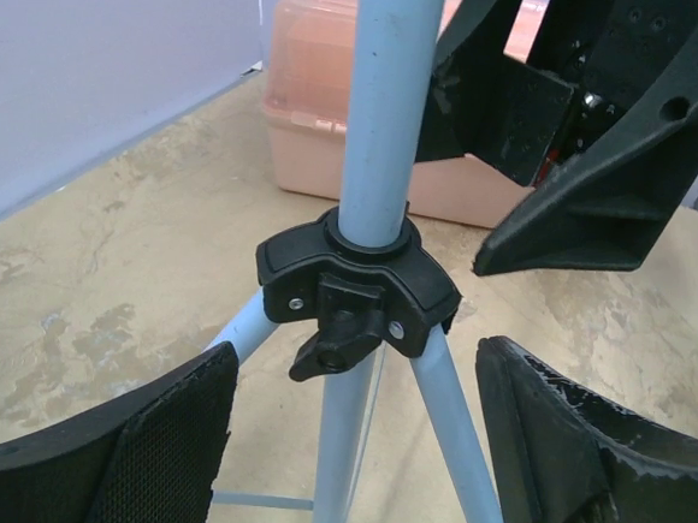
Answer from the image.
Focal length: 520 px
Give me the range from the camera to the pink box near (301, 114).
52.8 centimetres.
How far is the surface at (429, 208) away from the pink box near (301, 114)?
17.6 centimetres.
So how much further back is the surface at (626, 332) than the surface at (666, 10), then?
32.4 centimetres.
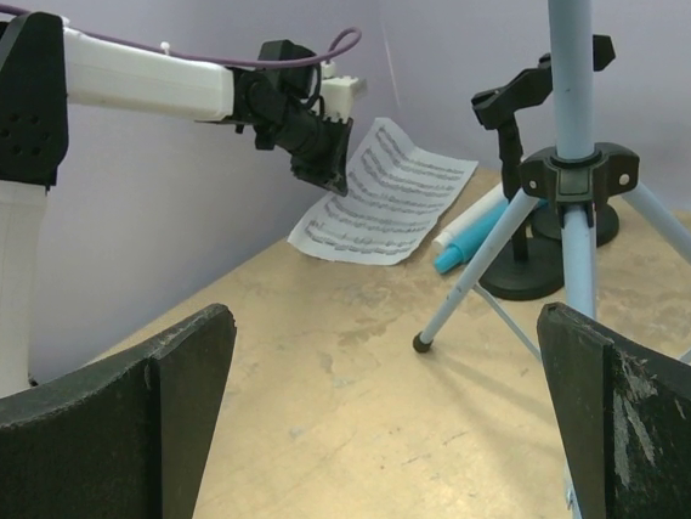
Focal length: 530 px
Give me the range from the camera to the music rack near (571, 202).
25.7 centimetres.
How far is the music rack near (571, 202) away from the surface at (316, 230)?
61.4 centimetres.
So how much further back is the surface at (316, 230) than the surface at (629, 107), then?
19.9 centimetres.
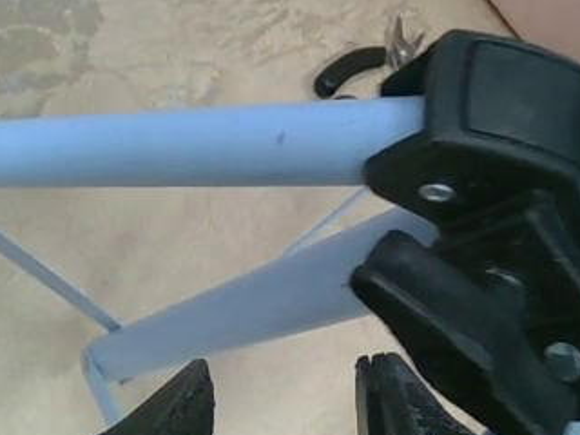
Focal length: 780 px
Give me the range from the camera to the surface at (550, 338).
11.2 centimetres.
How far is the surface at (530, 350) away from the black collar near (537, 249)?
1.9 centimetres.
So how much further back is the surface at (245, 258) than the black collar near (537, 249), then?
28.3 centimetres.
